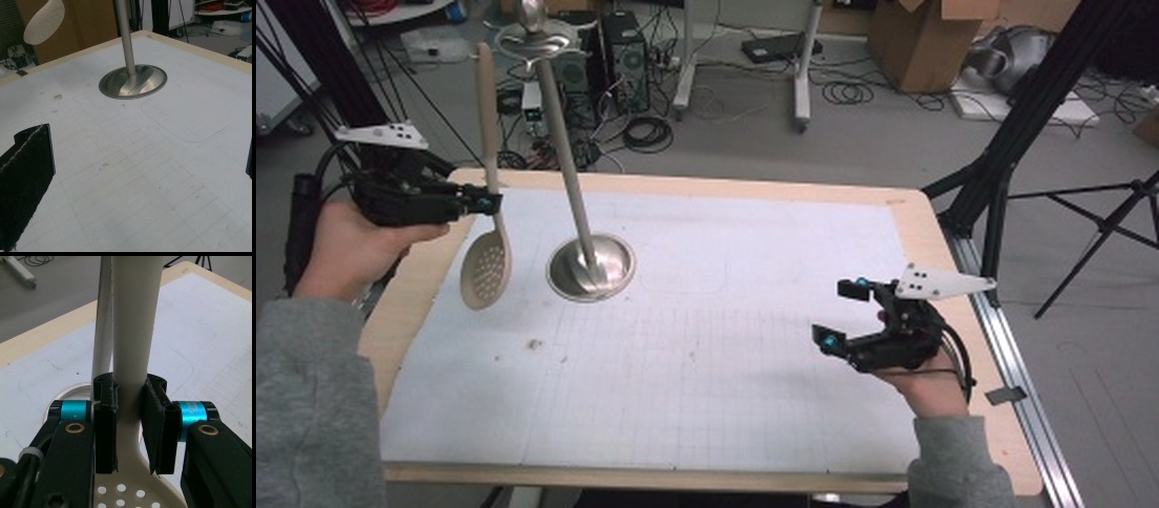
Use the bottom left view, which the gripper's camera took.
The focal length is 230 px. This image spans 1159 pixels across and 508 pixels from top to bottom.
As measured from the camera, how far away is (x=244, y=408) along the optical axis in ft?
1.345

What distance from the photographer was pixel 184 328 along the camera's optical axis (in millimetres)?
520

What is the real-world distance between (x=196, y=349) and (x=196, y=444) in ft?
1.452

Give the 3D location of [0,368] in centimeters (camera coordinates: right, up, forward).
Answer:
(-21.4, 2.2, 37.1)

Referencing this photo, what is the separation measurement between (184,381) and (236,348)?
0.169 metres

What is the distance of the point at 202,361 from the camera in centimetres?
46.4

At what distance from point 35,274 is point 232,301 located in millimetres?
1592

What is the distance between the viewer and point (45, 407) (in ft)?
1.124

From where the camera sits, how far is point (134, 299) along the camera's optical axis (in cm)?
8.1

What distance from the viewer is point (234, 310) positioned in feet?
1.974

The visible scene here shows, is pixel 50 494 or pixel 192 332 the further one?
pixel 192 332

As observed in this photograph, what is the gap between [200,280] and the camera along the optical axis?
672 millimetres

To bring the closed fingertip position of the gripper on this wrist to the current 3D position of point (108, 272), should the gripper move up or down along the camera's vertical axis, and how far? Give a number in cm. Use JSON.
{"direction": "up", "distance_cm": 8.2}

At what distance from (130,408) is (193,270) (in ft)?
2.413

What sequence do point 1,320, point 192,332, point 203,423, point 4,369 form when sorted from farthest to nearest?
point 1,320, point 192,332, point 4,369, point 203,423

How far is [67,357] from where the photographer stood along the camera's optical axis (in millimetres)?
412

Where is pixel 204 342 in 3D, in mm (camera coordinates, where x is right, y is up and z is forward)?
(165, 84, 502)

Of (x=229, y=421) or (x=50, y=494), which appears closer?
(x=50, y=494)

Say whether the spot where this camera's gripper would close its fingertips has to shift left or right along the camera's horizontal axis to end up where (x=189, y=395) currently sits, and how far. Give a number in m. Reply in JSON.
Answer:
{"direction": "right", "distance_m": 0.110}

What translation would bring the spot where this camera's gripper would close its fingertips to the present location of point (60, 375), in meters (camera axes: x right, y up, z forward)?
(-0.113, 0.019, 0.271)

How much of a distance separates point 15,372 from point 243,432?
38.7 cm

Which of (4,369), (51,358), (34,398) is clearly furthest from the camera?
(51,358)

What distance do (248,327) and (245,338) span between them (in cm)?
4.7

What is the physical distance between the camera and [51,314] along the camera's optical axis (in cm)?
145.8

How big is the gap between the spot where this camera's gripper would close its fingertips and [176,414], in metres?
0.040

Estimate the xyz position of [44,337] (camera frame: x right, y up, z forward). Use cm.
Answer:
(-16.0, 8.7, 43.4)

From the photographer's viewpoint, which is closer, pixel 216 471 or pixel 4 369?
pixel 216 471
